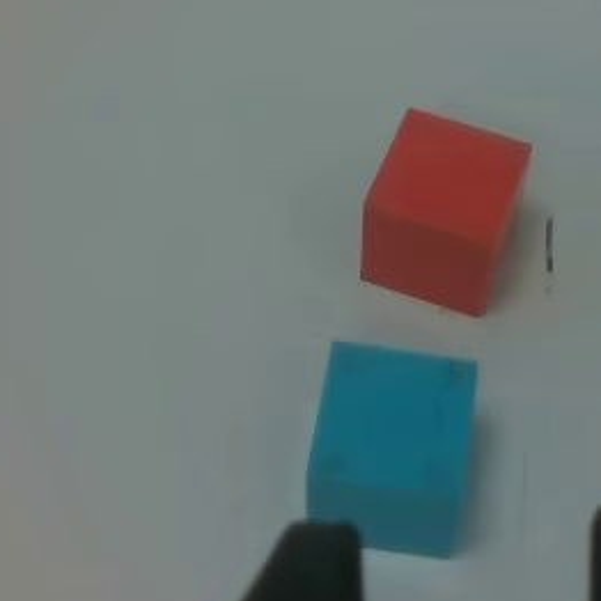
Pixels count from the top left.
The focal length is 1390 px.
Would moving the blue cube located at 393,448 left or right bring it to the horizontal centre of the image? Answer in JSON.
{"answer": "left"}
Does the red cube located at 446,205 measure under 6.9 cm across? Answer in JSON.
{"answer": true}
Without touching the camera, which way should the red cube located at 446,205 be moved sideways so that it's centred horizontally in the frame? Answer in JSON.
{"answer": "left"}
Does the blue cube located at 393,448 span more than 10 cm in width? Answer in JSON.
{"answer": false}
